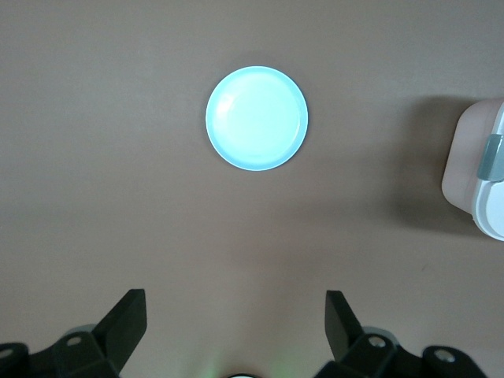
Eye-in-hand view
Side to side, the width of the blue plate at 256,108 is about 7.3 inches.
